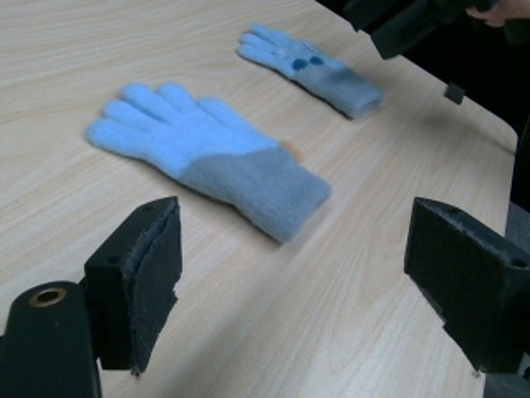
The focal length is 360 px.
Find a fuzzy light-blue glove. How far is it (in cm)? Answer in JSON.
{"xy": [184, 133], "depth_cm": 20.4}
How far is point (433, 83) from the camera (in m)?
0.415
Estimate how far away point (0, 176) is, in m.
0.160
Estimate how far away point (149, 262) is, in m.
0.077
